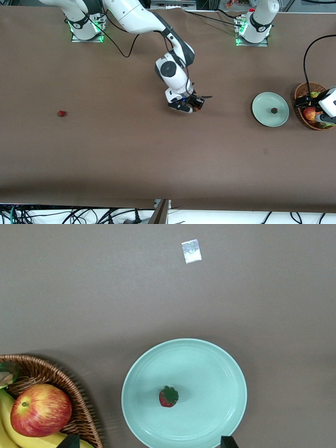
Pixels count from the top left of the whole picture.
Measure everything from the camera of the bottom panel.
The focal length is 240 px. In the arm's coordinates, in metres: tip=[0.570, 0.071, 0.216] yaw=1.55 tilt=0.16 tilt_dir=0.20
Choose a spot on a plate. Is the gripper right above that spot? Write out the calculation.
Plate: pixel (213, 379)
Spot straight below the gripper: (154, 358)
Error right in the image ≈ 0.094 m
Error up in the image ≈ -0.039 m
Image right, in the arm's axes = (cos(yaw), sin(yaw)) = (cos(1.55), sin(1.55)) = (0.021, 1.000)
Image up, in the arm's axes = (-sin(yaw), cos(yaw)) = (-1.000, 0.021)
Move = error right × image right + error up × image up = 0.094 × (0.021, 1.000) + (-0.039) × (-1.000, 0.021) = (0.041, 0.093) m
Goal = tip + move = (0.570, 0.071) + (0.041, 0.093) = (0.611, 0.164) m
Length of the move = √(0.041² + 0.093²) = 0.102 m
Lined up (within 0.02 m)? 0.102 ≥ 0.02, so no
